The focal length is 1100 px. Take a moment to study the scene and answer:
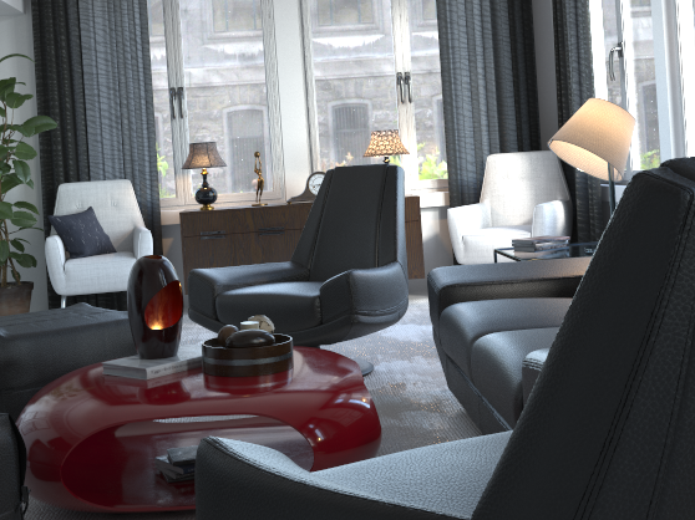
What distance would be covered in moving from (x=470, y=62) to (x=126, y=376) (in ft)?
14.0

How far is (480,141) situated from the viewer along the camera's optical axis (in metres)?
6.77

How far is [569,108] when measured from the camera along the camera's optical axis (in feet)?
21.3

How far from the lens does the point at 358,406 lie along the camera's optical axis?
275 cm

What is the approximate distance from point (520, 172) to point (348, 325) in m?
2.93

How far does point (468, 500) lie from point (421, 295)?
519 cm

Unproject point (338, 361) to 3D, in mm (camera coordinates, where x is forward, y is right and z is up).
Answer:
(3098, -27, -280)

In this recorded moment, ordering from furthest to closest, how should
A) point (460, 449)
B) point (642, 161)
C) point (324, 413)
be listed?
point (642, 161) → point (324, 413) → point (460, 449)

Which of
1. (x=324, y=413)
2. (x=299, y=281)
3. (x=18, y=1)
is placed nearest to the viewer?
(x=324, y=413)

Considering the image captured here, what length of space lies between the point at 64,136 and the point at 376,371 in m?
3.15

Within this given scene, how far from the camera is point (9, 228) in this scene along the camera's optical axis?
22.3 feet

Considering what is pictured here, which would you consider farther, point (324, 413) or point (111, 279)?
point (111, 279)

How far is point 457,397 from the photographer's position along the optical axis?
3561 mm

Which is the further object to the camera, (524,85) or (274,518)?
(524,85)

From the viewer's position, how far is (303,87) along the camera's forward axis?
22.4ft

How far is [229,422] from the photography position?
11.5 feet

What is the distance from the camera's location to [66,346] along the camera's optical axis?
357cm

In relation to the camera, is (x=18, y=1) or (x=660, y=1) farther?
(x=18, y=1)

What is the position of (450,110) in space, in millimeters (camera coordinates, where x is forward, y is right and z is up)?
(6741, 628, 919)

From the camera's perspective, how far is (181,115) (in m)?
6.73

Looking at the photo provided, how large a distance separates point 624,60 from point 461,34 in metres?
1.22

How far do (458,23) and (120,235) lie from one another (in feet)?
7.98

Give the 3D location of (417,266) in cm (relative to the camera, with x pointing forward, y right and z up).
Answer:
(646, 41, -4)
